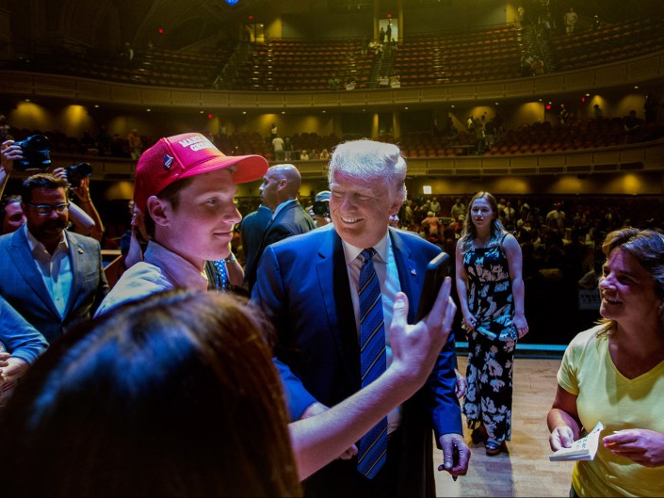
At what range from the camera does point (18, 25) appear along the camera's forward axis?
55.8 feet

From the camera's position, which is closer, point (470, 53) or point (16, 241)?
point (16, 241)

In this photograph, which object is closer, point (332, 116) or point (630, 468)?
point (630, 468)

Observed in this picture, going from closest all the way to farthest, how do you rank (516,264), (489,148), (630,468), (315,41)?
(630,468) < (516,264) < (489,148) < (315,41)

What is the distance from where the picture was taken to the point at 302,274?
180cm

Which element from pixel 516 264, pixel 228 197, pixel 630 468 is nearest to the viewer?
pixel 228 197

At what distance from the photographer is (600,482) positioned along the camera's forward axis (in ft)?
5.92

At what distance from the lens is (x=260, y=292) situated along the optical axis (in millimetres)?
1846

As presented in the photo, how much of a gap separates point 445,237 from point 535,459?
5.92 m

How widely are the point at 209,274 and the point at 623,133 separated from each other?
1696cm

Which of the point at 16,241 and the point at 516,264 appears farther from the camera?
the point at 516,264

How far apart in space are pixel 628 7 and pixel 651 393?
2351 centimetres

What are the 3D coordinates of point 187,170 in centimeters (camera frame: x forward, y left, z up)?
(140, 37, 20)

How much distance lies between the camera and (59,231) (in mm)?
2817

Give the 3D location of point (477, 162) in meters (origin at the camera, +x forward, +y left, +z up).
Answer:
(18.91, -5.13, 3.06)

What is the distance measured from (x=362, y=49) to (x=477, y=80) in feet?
20.9

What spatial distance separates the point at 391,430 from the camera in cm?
176

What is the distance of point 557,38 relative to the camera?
20.2 metres

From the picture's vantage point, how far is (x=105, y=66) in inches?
727

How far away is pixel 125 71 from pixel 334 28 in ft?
35.4

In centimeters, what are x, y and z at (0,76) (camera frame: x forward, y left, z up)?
(1576, 963, 501)

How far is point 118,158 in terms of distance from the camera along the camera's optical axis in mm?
17292

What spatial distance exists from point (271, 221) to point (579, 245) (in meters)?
5.91
